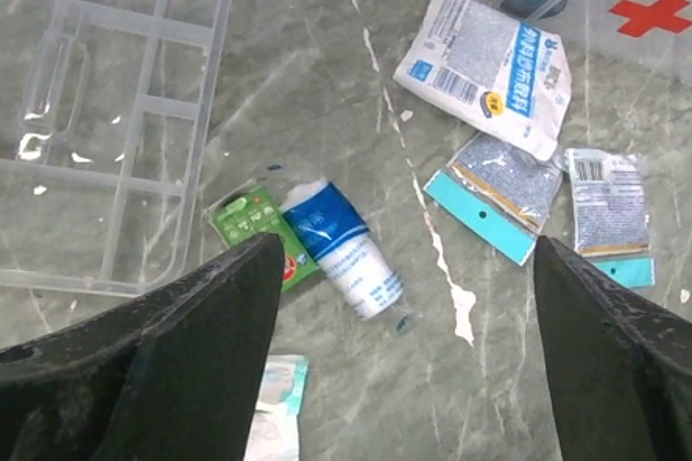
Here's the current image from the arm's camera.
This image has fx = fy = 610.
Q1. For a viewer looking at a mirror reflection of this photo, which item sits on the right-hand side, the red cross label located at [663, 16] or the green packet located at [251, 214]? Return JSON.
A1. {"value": "the green packet"}

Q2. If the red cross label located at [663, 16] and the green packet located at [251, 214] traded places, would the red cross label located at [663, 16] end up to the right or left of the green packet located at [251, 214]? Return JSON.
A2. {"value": "left"}

